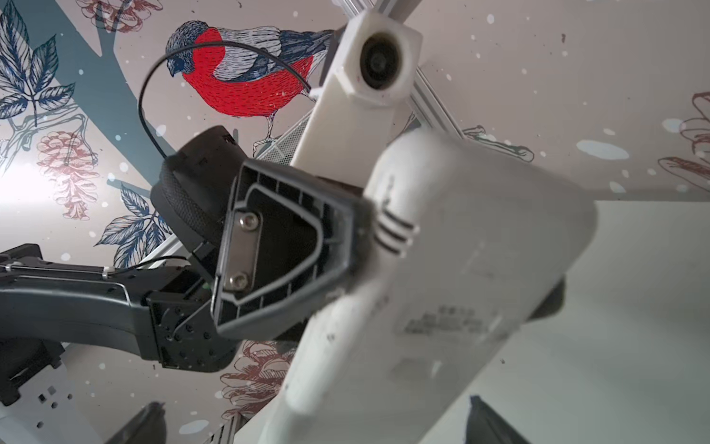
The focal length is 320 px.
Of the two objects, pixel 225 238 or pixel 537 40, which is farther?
pixel 537 40

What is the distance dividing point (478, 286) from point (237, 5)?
2.482ft

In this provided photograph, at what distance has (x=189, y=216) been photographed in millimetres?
195

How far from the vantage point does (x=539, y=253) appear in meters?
0.077

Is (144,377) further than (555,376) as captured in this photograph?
Yes

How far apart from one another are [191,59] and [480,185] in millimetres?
733

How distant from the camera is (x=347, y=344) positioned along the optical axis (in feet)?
0.254

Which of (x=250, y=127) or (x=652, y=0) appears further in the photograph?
(x=250, y=127)

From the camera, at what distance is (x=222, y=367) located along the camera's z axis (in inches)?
8.50

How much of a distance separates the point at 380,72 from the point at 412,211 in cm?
11.1

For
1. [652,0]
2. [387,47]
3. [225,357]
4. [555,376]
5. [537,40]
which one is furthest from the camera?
[537,40]

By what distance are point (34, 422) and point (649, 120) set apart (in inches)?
28.92

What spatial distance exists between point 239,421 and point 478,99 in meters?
0.781

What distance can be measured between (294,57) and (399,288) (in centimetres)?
70.5

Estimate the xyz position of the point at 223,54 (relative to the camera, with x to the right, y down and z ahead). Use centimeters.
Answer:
(-27.3, -32.1, 64.1)

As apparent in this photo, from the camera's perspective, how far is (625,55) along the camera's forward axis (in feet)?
1.324

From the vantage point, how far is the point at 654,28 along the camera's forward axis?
370 millimetres

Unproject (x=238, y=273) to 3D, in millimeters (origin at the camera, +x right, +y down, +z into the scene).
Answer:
(-44, 18, 115)

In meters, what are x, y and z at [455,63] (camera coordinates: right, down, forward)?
(0.174, -0.266, 0.615)

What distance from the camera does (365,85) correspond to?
0.150 metres

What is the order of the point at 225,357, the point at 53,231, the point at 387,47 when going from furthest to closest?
the point at 53,231 > the point at 225,357 > the point at 387,47

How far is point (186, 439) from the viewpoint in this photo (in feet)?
2.177

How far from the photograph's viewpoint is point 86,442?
31.9cm
